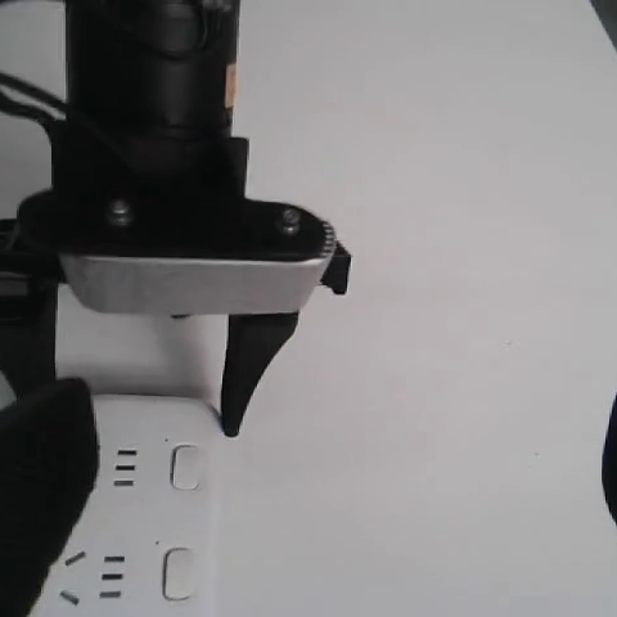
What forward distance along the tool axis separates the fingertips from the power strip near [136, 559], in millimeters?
About 100 millimeters.
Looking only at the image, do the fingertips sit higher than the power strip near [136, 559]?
Yes.
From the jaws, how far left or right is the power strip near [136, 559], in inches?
Maybe 3.3 inches left.
